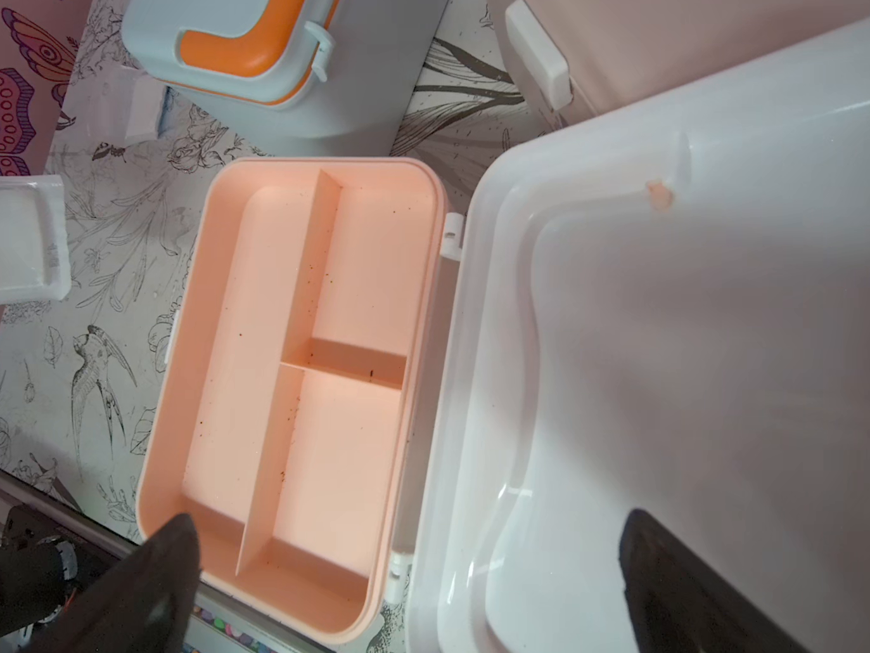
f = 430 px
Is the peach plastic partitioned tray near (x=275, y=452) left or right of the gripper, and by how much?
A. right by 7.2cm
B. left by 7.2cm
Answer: B
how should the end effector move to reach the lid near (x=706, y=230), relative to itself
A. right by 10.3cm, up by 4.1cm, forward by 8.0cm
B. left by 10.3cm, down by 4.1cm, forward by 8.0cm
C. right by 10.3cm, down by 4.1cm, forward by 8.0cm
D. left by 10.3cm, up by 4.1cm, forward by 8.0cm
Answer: A
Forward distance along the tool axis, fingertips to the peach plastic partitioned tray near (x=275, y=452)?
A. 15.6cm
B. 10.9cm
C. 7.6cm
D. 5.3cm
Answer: B
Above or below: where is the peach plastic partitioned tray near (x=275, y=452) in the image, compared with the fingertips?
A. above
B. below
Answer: A
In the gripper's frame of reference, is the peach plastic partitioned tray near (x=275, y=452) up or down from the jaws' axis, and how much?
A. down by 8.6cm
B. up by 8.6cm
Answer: A
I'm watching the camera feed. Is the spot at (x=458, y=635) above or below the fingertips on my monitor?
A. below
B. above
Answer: A
